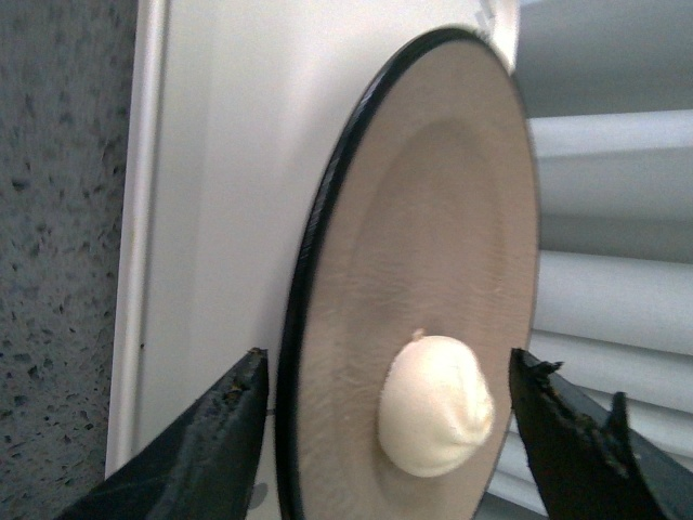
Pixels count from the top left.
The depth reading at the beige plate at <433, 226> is 19.3 cm.
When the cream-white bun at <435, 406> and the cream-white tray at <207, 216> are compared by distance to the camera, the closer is the cream-white tray.
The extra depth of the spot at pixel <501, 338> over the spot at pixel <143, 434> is 14.2 cm.
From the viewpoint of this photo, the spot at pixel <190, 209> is 11.8 cm away.
